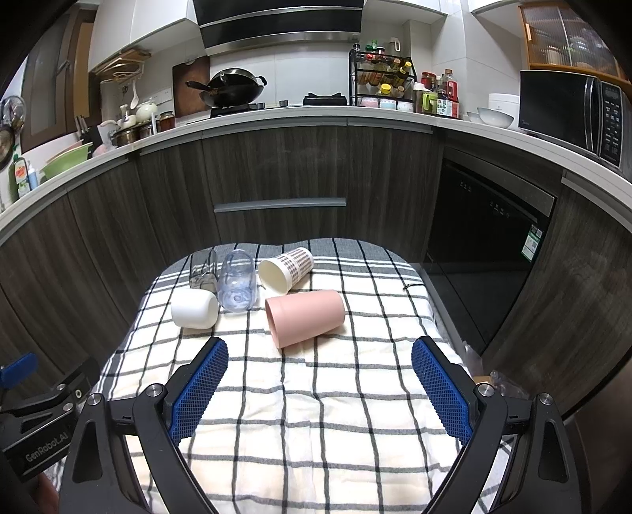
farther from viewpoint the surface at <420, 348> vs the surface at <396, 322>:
The surface at <396, 322>.
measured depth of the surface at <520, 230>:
45.2 cm.
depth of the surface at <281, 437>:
23.2 cm.
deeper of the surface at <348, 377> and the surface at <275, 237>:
The surface at <275, 237>.
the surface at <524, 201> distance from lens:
41.8 cm.
